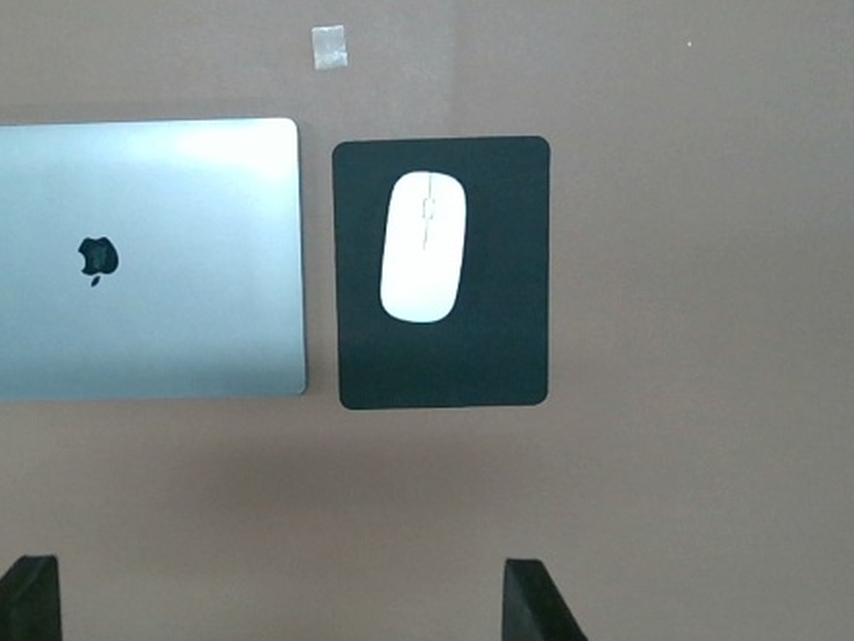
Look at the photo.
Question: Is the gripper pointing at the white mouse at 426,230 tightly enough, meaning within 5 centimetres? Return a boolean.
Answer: false

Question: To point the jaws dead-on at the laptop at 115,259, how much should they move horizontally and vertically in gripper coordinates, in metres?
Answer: 0.152 metres left; 0.051 metres up

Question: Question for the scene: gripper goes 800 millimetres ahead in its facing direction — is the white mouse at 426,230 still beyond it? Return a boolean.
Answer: false

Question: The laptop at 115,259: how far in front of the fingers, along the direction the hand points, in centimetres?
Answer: 40.9 centimetres

